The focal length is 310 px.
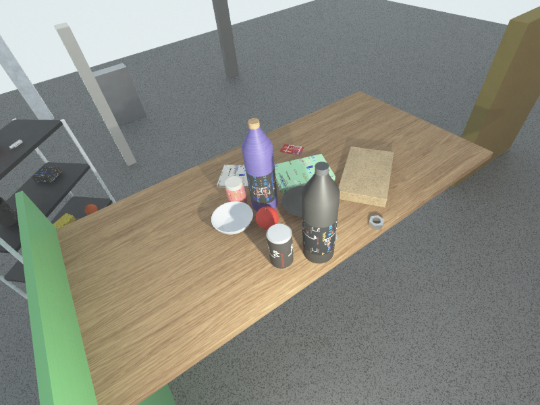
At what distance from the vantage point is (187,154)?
267.2cm

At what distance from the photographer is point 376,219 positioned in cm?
94.2

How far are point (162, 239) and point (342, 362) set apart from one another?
1018 mm

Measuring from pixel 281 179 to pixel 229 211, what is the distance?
0.718 feet

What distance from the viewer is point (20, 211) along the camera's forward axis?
863mm

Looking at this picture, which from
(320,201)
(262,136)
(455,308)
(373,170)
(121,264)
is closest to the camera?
(320,201)

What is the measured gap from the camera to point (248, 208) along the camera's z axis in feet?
3.236

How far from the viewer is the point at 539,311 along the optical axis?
1514mm

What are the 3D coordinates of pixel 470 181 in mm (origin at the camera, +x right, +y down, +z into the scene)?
(1382, -142, 2158)

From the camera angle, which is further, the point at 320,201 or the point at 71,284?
the point at 71,284

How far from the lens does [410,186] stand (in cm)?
104.1

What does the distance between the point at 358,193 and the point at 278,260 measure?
1.160ft

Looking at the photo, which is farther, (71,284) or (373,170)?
(373,170)

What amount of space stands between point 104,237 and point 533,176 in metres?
2.617

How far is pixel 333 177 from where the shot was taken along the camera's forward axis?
107.6 centimetres

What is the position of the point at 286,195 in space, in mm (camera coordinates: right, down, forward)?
(55, -24, 1038)

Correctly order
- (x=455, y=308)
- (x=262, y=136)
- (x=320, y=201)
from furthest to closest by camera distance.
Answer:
(x=455, y=308), (x=262, y=136), (x=320, y=201)

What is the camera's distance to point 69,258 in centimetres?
95.1

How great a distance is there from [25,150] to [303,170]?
1026mm

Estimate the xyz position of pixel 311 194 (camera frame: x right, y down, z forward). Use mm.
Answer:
(93, -19, 700)

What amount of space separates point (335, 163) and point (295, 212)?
0.293 meters

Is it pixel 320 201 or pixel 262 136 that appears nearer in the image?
pixel 320 201

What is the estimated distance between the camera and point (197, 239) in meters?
0.962
